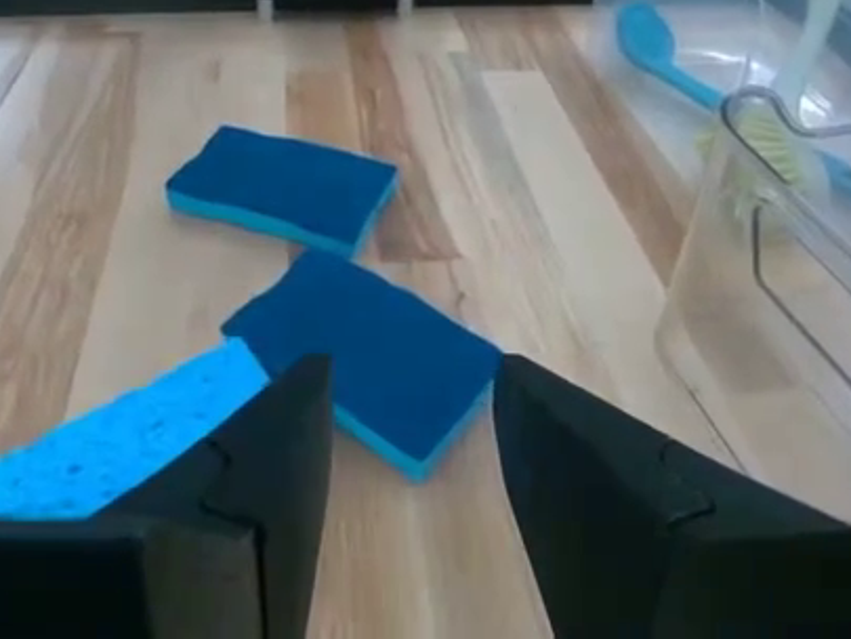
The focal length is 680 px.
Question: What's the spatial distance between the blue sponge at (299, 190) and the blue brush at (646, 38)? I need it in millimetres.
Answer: ~256 millimetres

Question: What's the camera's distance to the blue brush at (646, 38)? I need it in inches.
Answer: ~17.3 inches

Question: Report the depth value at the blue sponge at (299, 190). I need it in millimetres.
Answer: ~366 millimetres

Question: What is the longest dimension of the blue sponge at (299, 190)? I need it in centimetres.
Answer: ~11.0 centimetres

